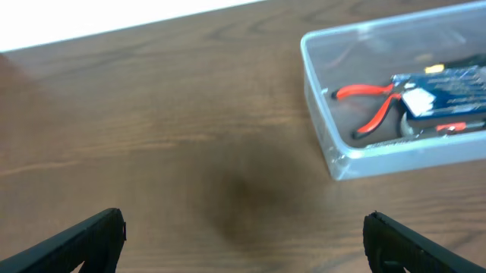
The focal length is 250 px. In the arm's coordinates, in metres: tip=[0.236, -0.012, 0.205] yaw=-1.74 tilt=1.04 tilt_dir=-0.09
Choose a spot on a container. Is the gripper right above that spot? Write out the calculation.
Container: pixel (355, 53)
Going straight down, the gripper lands at: (267, 270)
Offset right in the image ≈ 0.138 m
Offset up in the image ≈ 0.269 m
Image right, in the arm's axes = (cos(yaw), sin(yaw)) = (cos(-1.74), sin(-1.74)) = (-0.168, -0.986)
Image up, in the arm's axes = (-sin(yaw), cos(yaw)) = (0.986, -0.168)
Move = offset right · image right + offset up · image up = 0.138 · (-0.168, -0.986) + 0.269 · (0.986, -0.168) = (0.242, -0.181) m
Goal = tip + move = (0.236, -0.012) + (0.242, -0.181) = (0.478, -0.193) m
Length of the move = √(0.242² + (-0.181)²) = 0.302 m
Lined up (within 0.02 m)? 0.302 ≥ 0.02, so no
